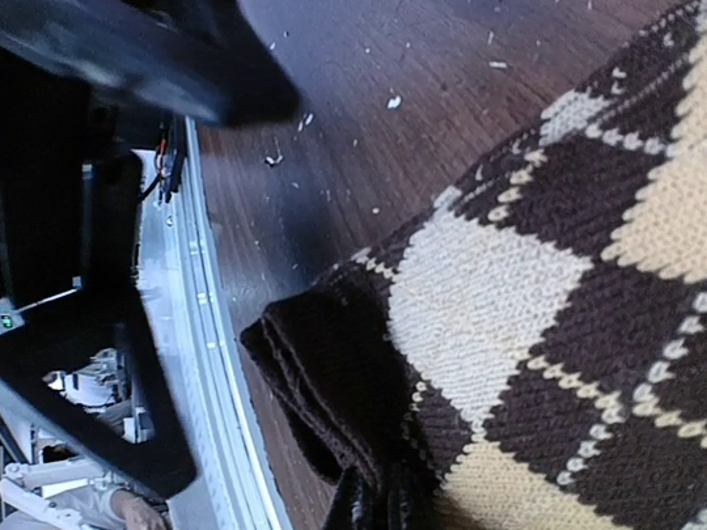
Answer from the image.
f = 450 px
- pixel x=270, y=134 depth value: 0.18 m
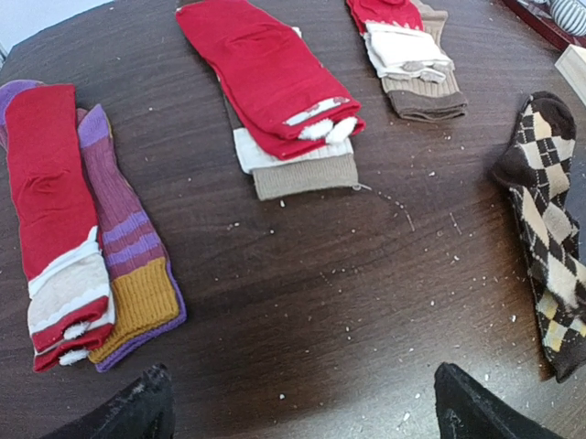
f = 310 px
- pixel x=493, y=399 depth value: 0.06 m
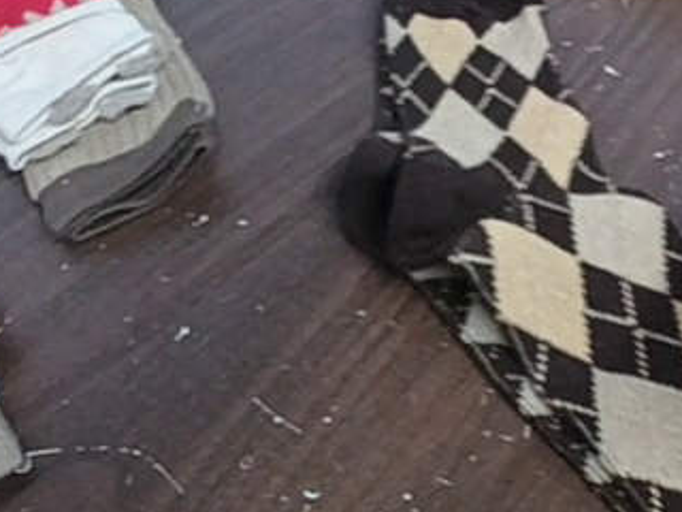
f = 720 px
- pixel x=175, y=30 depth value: 0.33 m
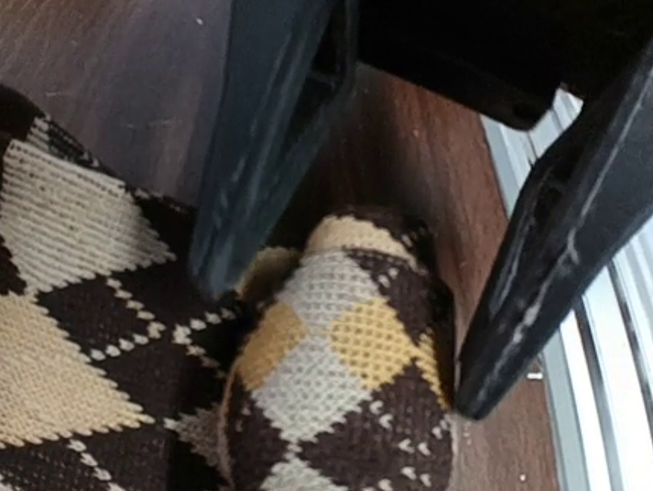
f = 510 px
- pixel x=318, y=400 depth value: 0.07 m
